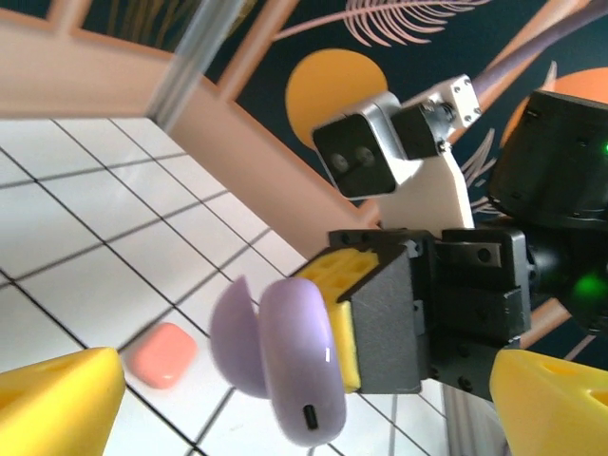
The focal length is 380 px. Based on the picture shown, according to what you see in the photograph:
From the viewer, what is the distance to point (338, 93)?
0.644m

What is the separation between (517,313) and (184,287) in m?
0.354

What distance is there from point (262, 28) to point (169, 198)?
0.346 metres

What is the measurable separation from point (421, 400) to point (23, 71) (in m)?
0.693

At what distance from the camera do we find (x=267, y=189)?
2.376ft

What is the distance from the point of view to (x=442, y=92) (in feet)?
0.535

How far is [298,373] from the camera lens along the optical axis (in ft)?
0.304

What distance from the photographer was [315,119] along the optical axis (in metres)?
0.667

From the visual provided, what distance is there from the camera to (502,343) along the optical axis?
5.71 inches

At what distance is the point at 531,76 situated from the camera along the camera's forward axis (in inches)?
22.00

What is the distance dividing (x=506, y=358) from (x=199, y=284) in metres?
0.396

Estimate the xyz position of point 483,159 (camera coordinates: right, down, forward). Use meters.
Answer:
(0.295, -0.116, 0.610)

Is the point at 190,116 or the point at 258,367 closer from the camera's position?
the point at 258,367

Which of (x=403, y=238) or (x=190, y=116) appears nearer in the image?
(x=403, y=238)

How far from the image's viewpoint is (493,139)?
1.961ft

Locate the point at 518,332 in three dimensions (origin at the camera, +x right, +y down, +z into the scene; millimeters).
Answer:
(85, 40, 146)

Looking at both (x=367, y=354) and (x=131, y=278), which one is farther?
(x=131, y=278)

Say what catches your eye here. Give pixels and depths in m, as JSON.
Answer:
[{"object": "coral-pink case", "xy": [161, 353], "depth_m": 0.321}, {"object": "lilac charging case", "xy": [299, 366], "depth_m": 0.093}]
